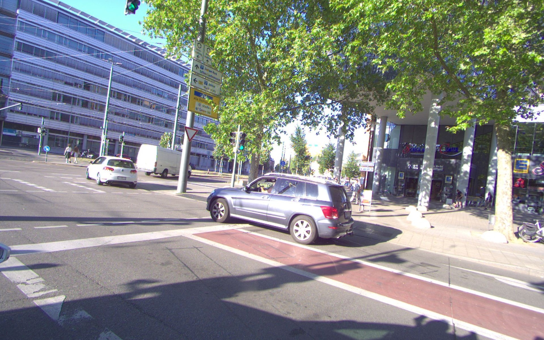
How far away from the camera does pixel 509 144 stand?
11.3 m

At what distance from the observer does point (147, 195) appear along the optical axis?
12.7 meters

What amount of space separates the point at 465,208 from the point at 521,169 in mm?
10677

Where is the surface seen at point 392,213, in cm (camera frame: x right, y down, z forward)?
(744, 217, 1743)

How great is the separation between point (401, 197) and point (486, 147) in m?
14.3

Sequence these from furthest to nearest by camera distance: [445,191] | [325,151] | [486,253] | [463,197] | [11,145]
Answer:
[11,145] → [325,151] → [445,191] → [463,197] → [486,253]

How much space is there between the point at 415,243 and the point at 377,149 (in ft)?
93.6

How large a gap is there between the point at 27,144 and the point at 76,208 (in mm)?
56858

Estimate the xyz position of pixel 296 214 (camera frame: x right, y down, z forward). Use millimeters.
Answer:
(582, 882, 7021)

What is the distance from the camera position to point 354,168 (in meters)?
52.4

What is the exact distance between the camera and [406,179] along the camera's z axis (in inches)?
1359

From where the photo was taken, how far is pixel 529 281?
6158mm

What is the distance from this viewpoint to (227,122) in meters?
16.9

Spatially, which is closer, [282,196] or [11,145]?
[282,196]

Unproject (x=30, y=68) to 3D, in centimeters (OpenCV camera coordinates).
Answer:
(-4100, -1771, 4714)

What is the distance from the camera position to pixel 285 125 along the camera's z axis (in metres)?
15.3

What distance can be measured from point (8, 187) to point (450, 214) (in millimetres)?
25505

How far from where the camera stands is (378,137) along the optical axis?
35262 mm

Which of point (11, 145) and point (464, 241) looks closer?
point (464, 241)

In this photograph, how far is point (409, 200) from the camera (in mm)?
30371

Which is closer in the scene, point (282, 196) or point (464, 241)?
point (282, 196)

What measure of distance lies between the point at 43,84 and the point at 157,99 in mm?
21232

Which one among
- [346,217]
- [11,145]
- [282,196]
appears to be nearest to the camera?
[346,217]
